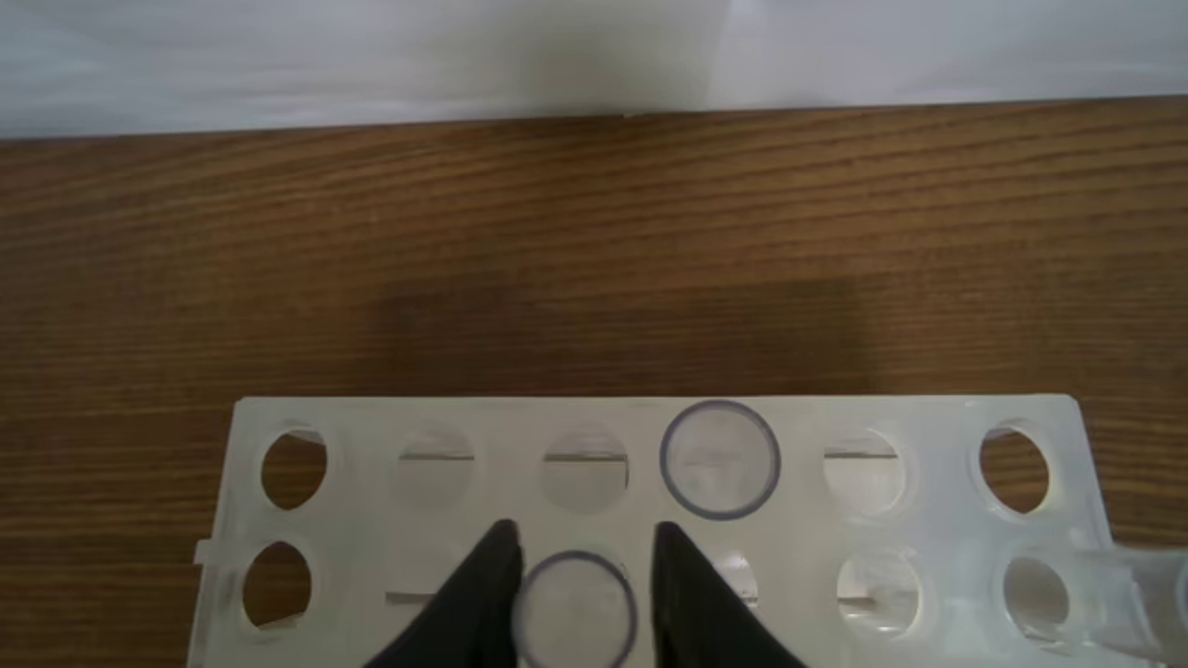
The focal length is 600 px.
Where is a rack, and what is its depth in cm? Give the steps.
Pixel: (372, 431)
Opposite edges: (212, 530), (1109, 530)
Span in the image = 1109 - 212 = 897 px
Real span ≈ 18.4 cm
Distance = focal length × real span / span in the image = 600 × 18.4 / 897 = 12.3 cm
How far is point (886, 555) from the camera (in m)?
0.121
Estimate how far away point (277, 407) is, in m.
0.132
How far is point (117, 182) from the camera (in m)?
0.261
